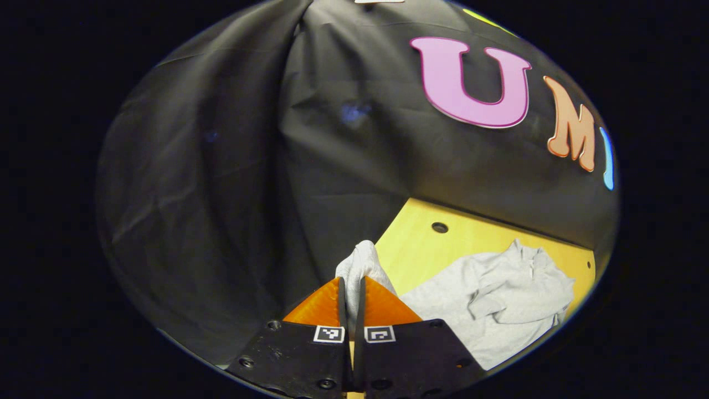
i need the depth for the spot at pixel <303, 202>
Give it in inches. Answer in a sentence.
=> The spot at pixel <303, 202> lies at roughly 24.8 in from the camera.
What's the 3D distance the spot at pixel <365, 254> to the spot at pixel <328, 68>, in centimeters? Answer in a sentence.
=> The distance separating the spot at pixel <365, 254> and the spot at pixel <328, 68> is roughly 54.5 cm.
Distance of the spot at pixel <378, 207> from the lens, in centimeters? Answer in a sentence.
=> Looking through the camera, the spot at pixel <378, 207> is about 62.1 cm away.
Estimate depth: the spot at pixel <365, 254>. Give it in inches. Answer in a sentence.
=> From where the picture was taken, the spot at pixel <365, 254> is about 6.1 in away.
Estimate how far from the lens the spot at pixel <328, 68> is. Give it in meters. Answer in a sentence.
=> Relative to the camera, the spot at pixel <328, 68> sits at a depth of 0.374 m.
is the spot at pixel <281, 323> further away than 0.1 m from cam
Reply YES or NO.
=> NO
